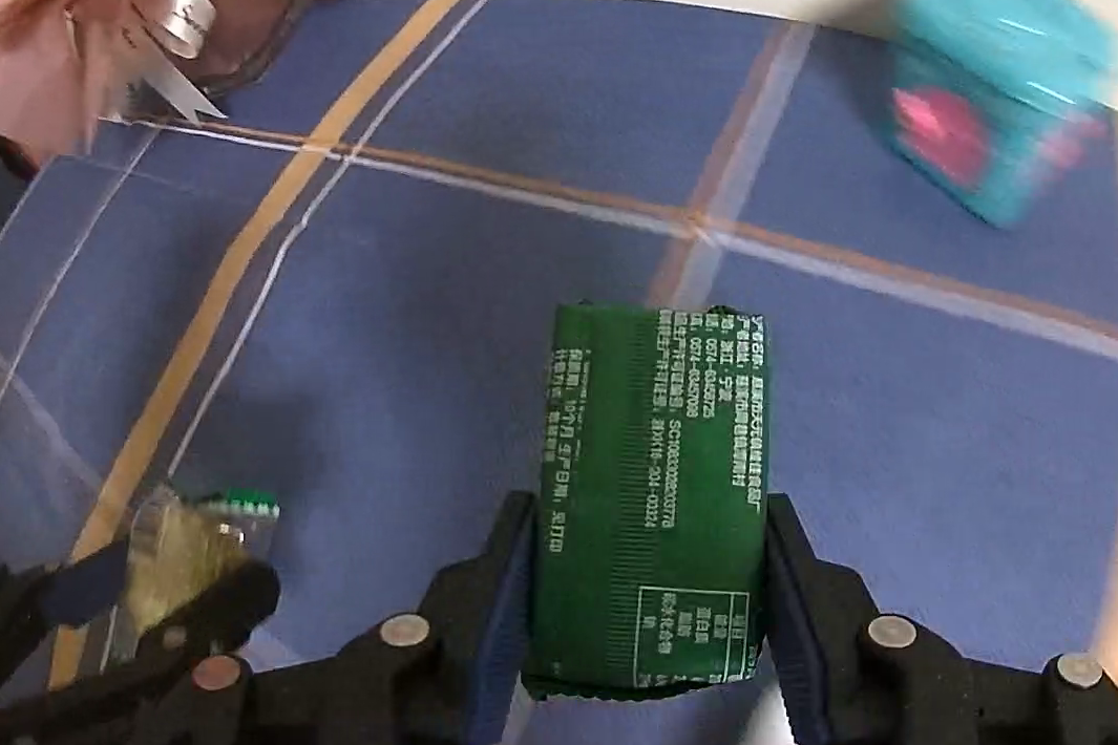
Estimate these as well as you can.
The camera is separated from the green pack at x=655, y=493 by 11 cm.
To grasp the green pack at x=655, y=493, the gripper must open about 4 cm.
